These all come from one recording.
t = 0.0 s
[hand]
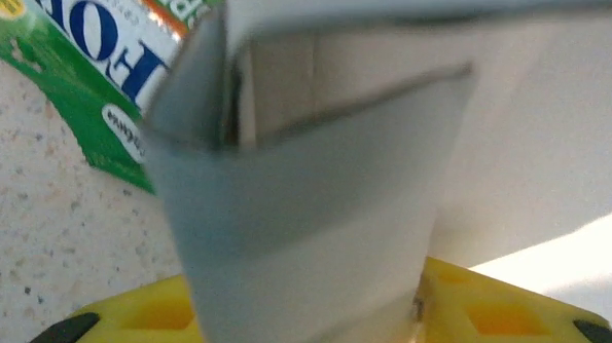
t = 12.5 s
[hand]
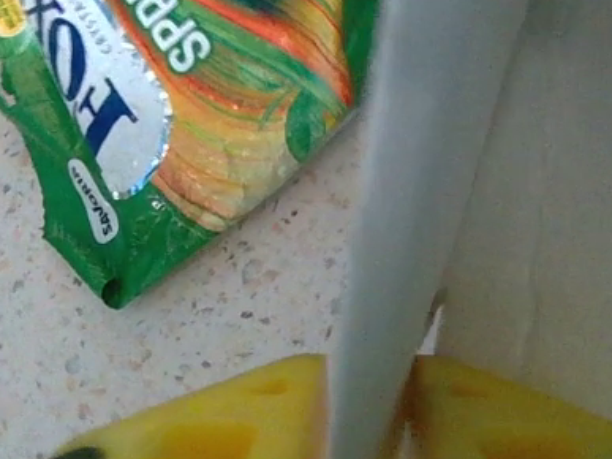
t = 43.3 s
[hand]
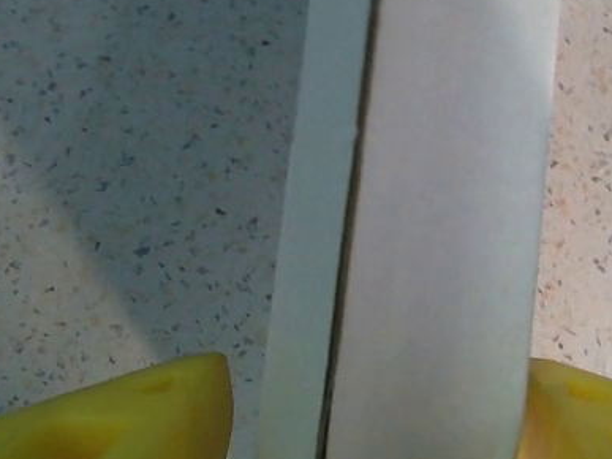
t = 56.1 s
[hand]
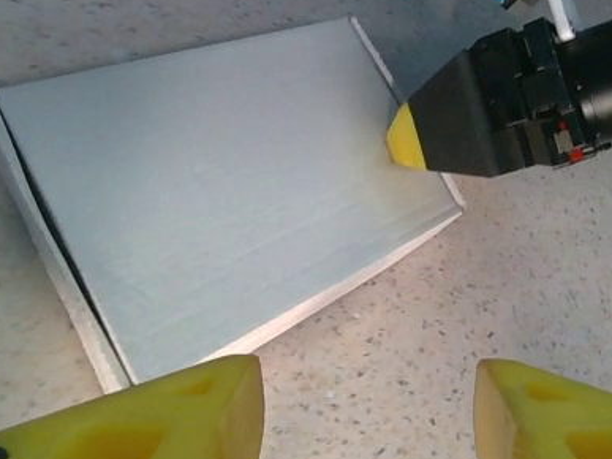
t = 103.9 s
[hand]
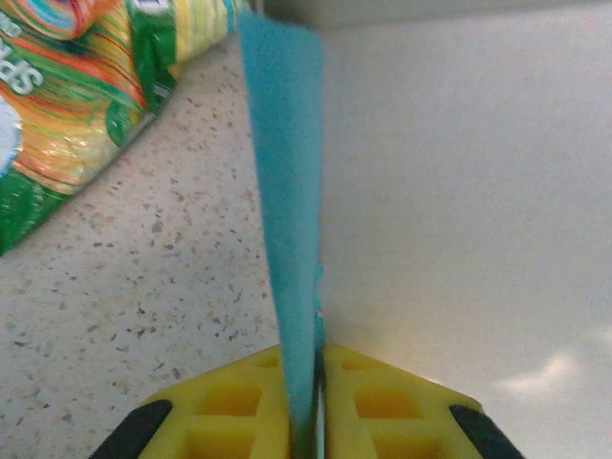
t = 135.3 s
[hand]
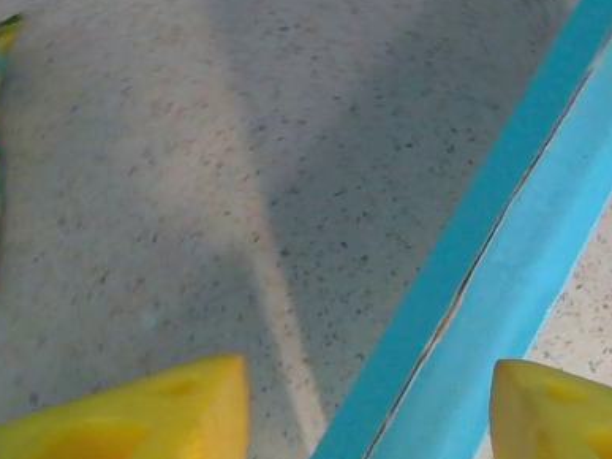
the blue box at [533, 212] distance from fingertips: 3.6 inches.
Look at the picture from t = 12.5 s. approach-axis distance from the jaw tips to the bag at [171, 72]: 2.7 inches.
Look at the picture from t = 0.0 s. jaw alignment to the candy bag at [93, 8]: Left by 3.2 inches / up by 1.9 inches.
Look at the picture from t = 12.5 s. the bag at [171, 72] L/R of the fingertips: Left.
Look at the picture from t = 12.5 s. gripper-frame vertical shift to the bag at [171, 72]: Up by 1.1 inches.
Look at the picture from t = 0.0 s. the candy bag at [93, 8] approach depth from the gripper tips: 2.6 inches.
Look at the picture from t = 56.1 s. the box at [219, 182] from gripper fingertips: 7.4 inches.
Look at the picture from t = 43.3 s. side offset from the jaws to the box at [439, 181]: Right by 0.3 inches.
